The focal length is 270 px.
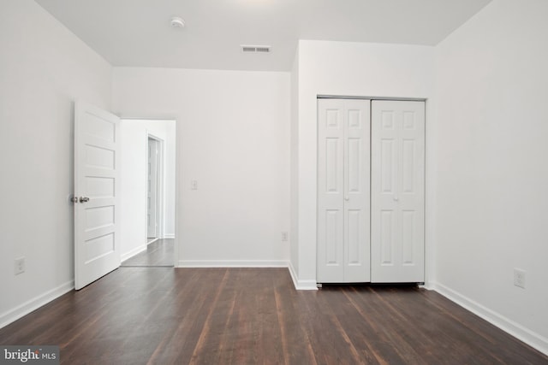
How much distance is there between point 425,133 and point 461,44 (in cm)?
90

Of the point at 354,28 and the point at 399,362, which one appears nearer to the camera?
the point at 399,362

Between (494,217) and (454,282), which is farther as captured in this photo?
(454,282)

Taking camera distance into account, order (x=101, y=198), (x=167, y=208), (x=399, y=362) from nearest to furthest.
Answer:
(x=399, y=362) < (x=101, y=198) < (x=167, y=208)

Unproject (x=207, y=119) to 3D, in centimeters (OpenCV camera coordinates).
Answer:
(-92, -87, 369)

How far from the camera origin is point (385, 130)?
2.99 m

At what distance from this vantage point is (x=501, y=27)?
2.19m

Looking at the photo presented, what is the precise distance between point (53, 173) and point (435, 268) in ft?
13.4

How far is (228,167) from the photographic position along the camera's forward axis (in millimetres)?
3693

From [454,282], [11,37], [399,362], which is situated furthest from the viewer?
[454,282]

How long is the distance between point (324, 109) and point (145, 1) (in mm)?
1948

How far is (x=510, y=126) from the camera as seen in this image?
6.88 feet

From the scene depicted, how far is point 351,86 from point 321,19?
757 millimetres

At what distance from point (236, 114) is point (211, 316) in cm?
253

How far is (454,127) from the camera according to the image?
2.70 metres

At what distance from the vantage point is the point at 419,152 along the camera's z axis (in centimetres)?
300

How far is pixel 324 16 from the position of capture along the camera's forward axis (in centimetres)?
254

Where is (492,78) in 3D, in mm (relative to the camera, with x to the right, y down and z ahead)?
(1852, -884, 2262)

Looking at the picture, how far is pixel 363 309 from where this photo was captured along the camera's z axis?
243 cm

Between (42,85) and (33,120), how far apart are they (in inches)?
13.8

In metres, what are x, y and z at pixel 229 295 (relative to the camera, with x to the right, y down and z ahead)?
(-0.45, 1.14, 2.69)

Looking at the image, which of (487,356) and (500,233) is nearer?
(487,356)

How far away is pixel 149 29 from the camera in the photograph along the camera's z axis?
108 inches
